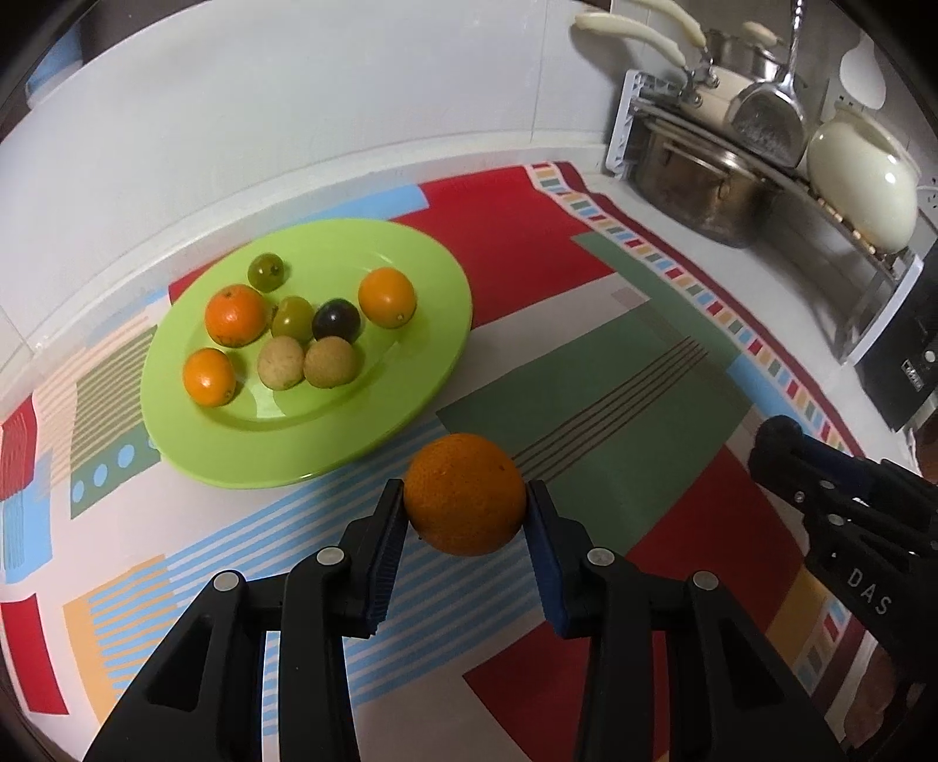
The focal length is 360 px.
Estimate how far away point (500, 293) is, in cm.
22.9
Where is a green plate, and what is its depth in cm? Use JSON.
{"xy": [268, 438], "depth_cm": 15.2}
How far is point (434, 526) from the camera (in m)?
0.094
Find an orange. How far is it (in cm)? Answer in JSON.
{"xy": [464, 490], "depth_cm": 9.4}
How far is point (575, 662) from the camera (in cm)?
11.3
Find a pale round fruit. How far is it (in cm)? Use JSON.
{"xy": [281, 356], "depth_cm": 16.2}
